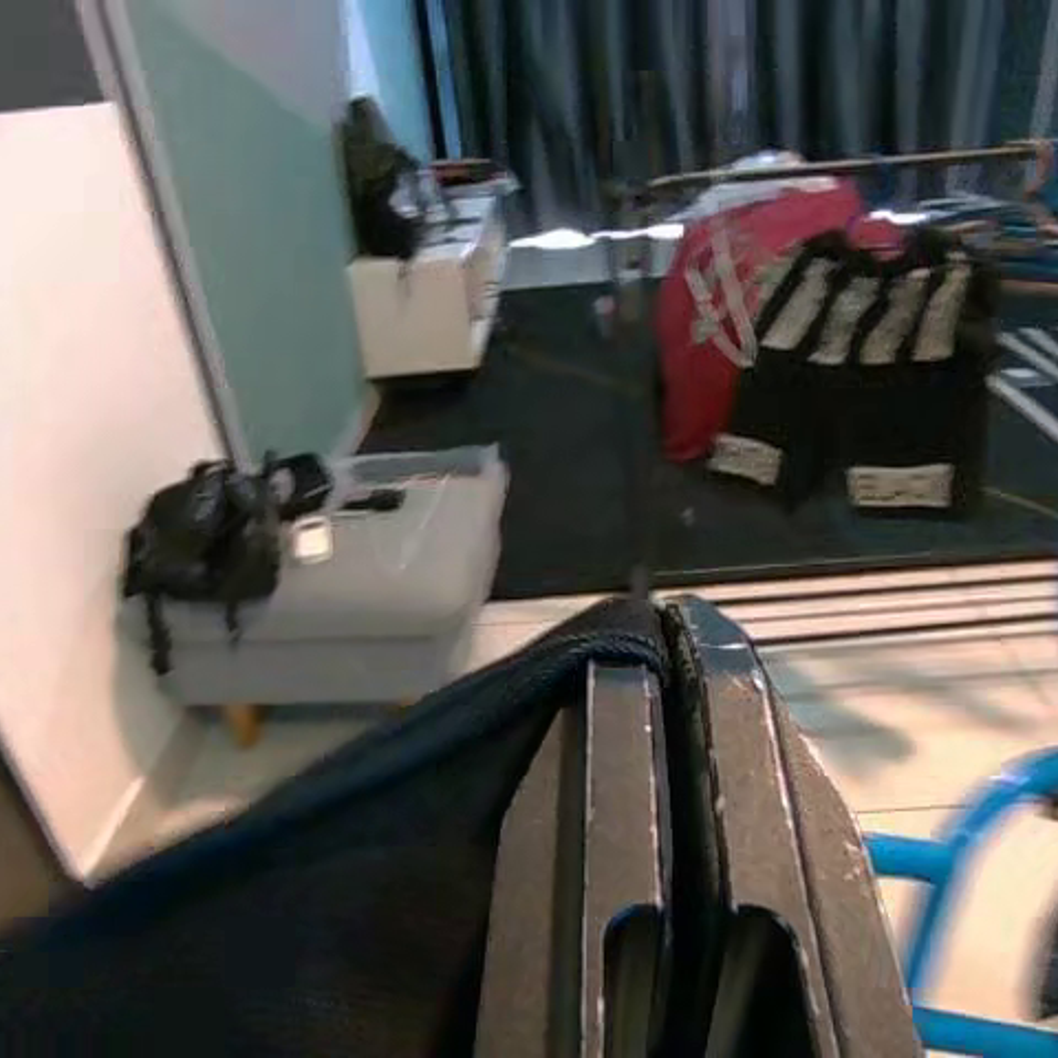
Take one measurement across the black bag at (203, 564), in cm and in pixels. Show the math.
Real size ≈ 19.4 cm
Opposite edges: (124, 577), (281, 552)
Apparent size = √((281 − 124)² + (577 − 552)²) = 159 px
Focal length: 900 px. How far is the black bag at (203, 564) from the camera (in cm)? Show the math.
Distance = focal length × real size ÷ apparent size = 900 × 19.4 ÷ 159 = 109.8 cm
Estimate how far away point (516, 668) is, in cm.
9.8
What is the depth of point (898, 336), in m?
1.107
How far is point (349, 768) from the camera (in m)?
0.100
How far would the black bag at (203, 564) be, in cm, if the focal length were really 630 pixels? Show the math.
Distance = focal length × real size ÷ apparent size = 630 × 19.4 ÷ 159 = 76.9 cm
